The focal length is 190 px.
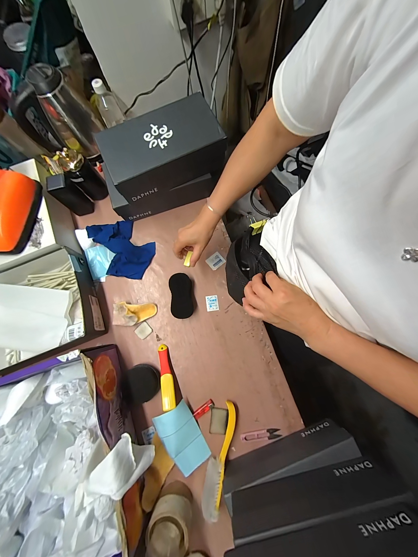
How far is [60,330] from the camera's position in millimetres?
530

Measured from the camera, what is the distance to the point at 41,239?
0.500 m

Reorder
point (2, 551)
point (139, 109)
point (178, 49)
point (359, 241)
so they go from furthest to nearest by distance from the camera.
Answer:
point (139, 109)
point (178, 49)
point (2, 551)
point (359, 241)

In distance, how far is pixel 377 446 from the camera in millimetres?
1056

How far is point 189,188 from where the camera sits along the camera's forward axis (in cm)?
56.7

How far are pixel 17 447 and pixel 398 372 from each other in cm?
69.1

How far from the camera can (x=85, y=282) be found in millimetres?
558

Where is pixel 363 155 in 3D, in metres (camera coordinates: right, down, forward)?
(0.130, -0.103, 0.159)

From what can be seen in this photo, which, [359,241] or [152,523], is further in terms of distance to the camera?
[152,523]

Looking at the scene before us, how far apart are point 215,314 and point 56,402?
435mm

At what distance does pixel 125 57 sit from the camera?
52.4cm

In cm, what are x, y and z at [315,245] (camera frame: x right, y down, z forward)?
(12.7, -4.0, 22.6)

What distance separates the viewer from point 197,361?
0.533m

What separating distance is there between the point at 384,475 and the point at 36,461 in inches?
59.24

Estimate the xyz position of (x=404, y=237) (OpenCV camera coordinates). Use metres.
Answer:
(0.162, -0.035, 0.157)

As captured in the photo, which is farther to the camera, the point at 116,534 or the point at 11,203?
the point at 11,203

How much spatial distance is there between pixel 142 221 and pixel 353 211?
1.944 feet

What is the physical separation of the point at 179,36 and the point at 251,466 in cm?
107.8

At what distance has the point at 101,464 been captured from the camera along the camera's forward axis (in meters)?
0.361

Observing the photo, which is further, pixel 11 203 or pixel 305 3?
pixel 305 3

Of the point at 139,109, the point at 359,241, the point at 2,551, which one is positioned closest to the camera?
the point at 359,241

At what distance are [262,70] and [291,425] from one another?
3.382 ft

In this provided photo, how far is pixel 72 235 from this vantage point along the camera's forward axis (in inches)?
22.71
